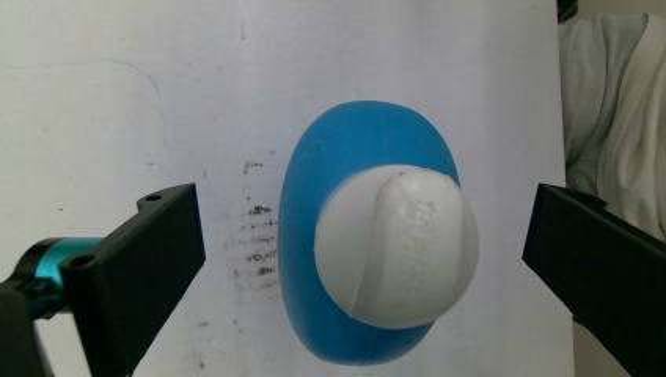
What is the distance between the camera and the cap at (396, 245)? Roughly is fine. Say it as you would aloud.
two inches
What's the distance to pixel (501, 299) from the camera position? Roughly is fine. Say it as you would aloud.
eleven inches
What's the z-distance of pixel (586, 157) from the camera? Roughly is fine. Say it as you would aloud.
sixteen inches
what is distance of pixel (319, 167) to the camera
Roughly is fine. Say it as you would aloud.
three inches
Give an estimate of the distance between pixel (467, 343) and pixel (586, 157). Roughly is fine. Say it as you would aloud.
twelve inches
Say the depth of pixel (157, 47). Roughly is fine. Say it as you would aloud.
nine inches
How far away from the viewer does pixel (51, 18) sit? Roughly is fine. Say it as you would aloud.
nine inches
distance from pixel (157, 47) to the cap at (396, 245)? Roughly is fine. Say it as you would aloud.
ten inches
